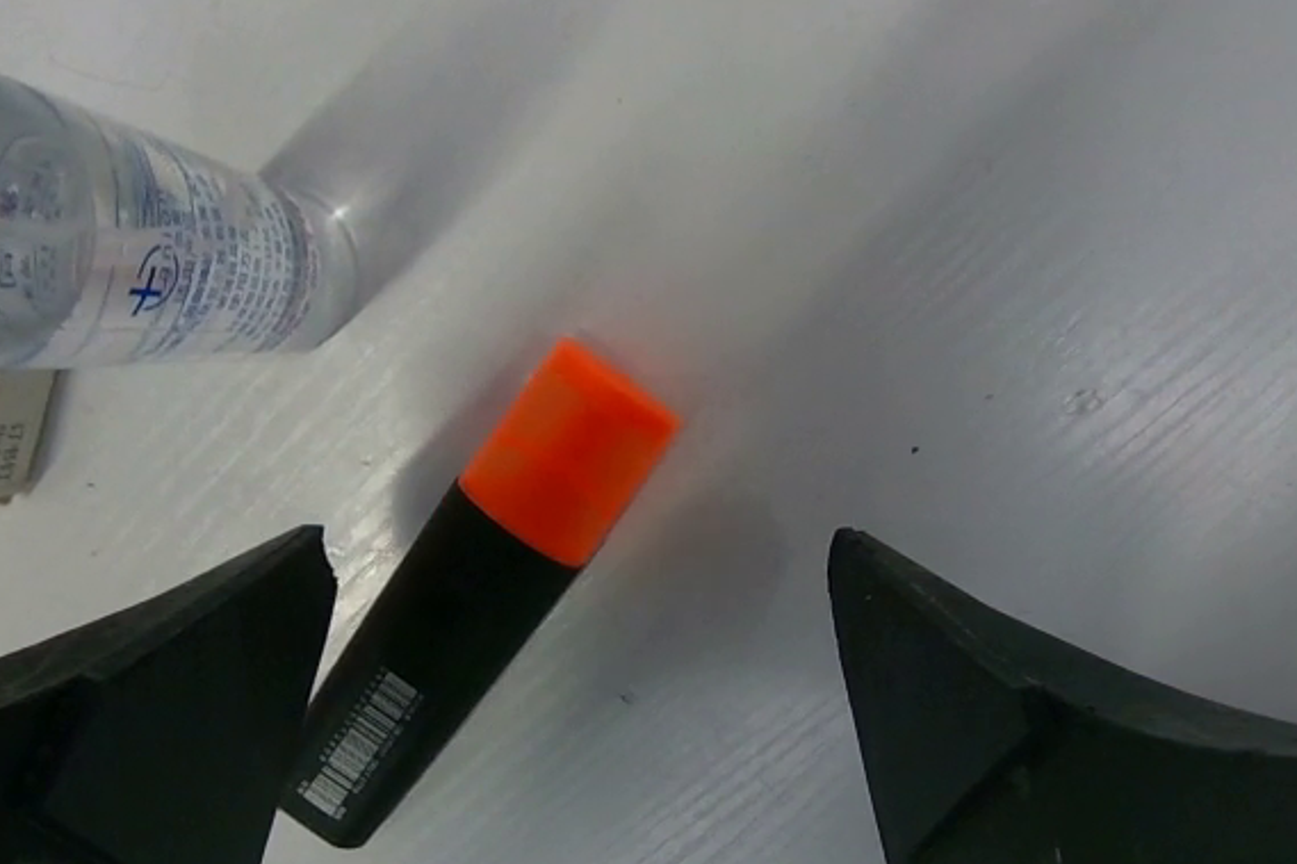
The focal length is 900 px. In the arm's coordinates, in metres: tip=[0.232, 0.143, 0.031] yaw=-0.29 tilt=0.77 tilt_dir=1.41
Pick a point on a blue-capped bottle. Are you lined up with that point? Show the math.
Blue-capped bottle: pixel (42, 235)
Where the gripper would land if lowered vertically: (582, 548)
Gap right in the image ≈ -0.043 m
Gap up in the image ≈ 0.047 m
Image right, in the arm's axes = (cos(yaw), sin(yaw)) = (cos(-0.29), sin(-0.29)) = (0.958, -0.286)
Image up, in the arm's axes = (-sin(yaw), cos(yaw)) = (0.286, 0.958)
Move = gap right * image right + gap up * image up = -0.043 * (0.958, -0.286) + 0.047 * (0.286, 0.958) = (-0.028, 0.057) m
New position = tip + move = (0.232, 0.143) + (-0.028, 0.057) = (0.204, 0.200) m
Distance to move = sqrt((-0.028)^2 + 0.057^2) = 0.064 m
Lined up (within 0.02 m)? 0.064 >= 0.02, so no
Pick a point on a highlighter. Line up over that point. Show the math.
Highlighter: pixel (580, 441)
Where the gripper would land if lowered vertically: (582, 548)
Gap right in the image ≈ 0.000 m
Gap up in the image ≈ 0.019 m
Image right, in the arm's axes = (cos(yaw), sin(yaw)) = (cos(-0.29), sin(-0.29)) = (0.958, -0.286)
Image up, in the arm's axes = (-sin(yaw), cos(yaw)) = (0.286, 0.958)
Move = gap right * image right + gap up * image up = 0.000 * (0.958, -0.286) + 0.019 * (0.286, 0.958) = (0.005, 0.018) m
New position = tip + move = (0.232, 0.143) + (0.005, 0.018) = (0.237, 0.161) m
Distance to move = sqrt(0.005^2 + 0.018^2) = 0.019 m
Already lined up (within 0.02 m)? 0.019 < 0.02, so yes
